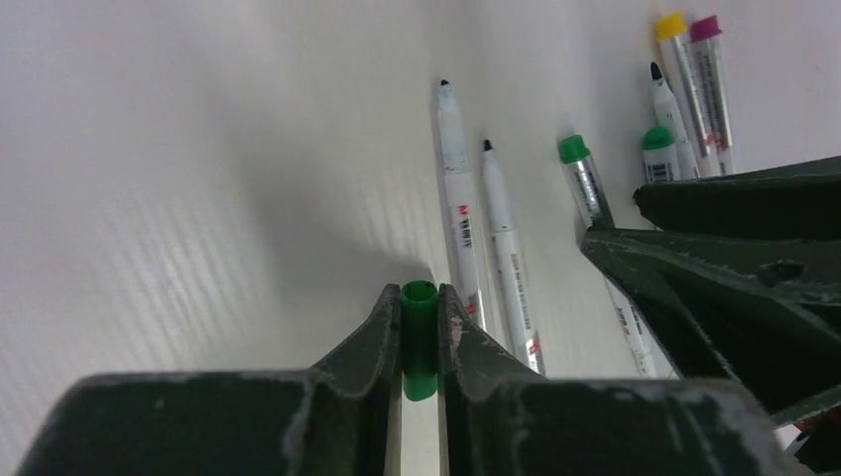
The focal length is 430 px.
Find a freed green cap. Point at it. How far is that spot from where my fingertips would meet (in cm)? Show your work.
Where the fingertips would meet: at (421, 292), depth ≈ 14.9 cm
Freed green cap: at (420, 347), depth ≈ 13.0 cm
Forward = object depth − fingertip depth = 13.0 − 14.9 = -1.9 cm
Right of the fingertips ≈ 0.0 cm
Down from the fingertips ≈ 1.4 cm
Distance = √(forward² + right² + down²) = √((-1.9)² + 0.0² + 1.4²) = 2.4 cm
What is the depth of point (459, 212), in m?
0.153
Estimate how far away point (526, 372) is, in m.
0.075
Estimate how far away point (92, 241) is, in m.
0.118
